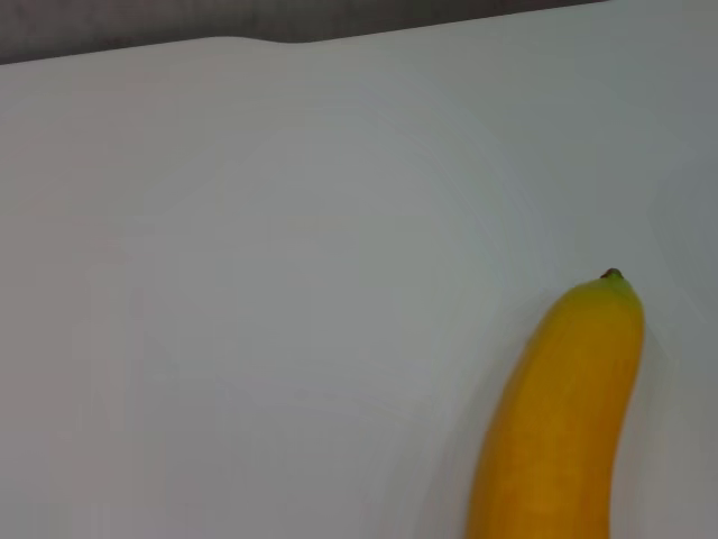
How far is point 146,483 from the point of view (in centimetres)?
25.1

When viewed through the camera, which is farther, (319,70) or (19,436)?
(319,70)

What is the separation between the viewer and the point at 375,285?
0.980 feet

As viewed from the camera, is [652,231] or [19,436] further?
[652,231]

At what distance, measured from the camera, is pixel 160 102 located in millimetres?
365

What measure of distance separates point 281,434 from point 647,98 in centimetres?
26.6

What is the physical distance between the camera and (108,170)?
0.34 meters

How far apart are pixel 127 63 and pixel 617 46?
10.91 inches

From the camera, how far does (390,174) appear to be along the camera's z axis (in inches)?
13.23

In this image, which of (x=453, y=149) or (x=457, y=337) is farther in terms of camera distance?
(x=453, y=149)

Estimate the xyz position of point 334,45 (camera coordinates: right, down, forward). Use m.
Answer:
(-0.010, -0.130, 0.392)

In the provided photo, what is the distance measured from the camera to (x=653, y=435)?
261mm

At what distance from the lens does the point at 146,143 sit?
1.141 ft

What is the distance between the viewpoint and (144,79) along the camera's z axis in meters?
0.38

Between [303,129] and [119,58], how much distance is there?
117mm

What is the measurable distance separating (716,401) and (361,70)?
240 mm

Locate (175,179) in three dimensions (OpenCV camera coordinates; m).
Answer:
(-0.086, -0.046, 0.335)

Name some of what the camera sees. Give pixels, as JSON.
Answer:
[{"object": "banana", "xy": [562, 427]}]
